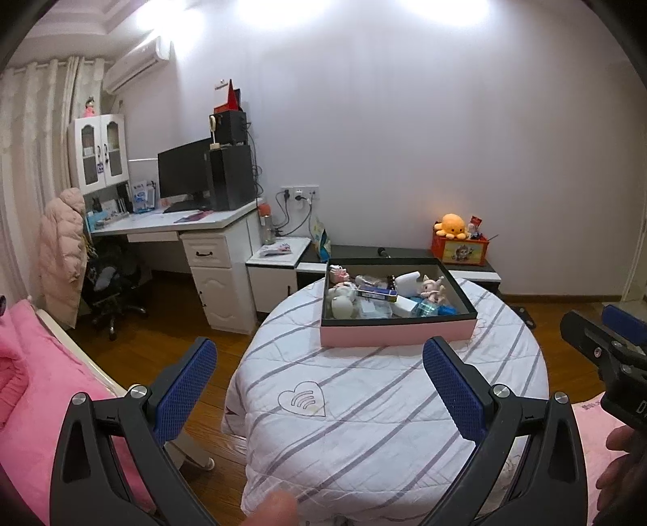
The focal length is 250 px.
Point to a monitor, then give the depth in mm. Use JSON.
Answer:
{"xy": [184, 174], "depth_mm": 1461}

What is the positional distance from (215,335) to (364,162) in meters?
1.412

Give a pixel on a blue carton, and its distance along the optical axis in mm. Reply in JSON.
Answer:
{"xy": [374, 292], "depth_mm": 465}

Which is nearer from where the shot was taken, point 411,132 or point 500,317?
point 500,317

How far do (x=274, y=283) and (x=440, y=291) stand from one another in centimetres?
108.6

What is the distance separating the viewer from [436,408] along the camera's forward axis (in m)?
0.274

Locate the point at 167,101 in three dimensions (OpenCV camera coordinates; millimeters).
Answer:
(-1207, -1325, 1403)

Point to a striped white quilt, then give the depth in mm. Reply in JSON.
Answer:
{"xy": [364, 413], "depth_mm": 286}

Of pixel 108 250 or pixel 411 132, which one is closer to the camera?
pixel 411 132

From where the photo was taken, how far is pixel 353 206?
1.512 m

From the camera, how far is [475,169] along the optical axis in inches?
48.40

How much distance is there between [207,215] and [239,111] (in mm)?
660

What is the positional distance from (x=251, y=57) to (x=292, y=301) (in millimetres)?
1648

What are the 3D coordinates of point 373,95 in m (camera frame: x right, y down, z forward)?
(0.332, -1.004, 1.184)

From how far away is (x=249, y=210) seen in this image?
1407 millimetres

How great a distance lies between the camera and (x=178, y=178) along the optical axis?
1479mm

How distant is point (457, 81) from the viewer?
3.296 feet

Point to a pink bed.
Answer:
[37, 389]

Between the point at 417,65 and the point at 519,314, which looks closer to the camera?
the point at 417,65

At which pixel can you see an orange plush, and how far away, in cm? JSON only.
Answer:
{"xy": [455, 227], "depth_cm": 122.2}

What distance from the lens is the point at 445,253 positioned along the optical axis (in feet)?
4.238

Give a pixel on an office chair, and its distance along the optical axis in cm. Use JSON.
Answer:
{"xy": [113, 283], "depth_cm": 133.3}

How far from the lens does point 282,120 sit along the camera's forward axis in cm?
135.8
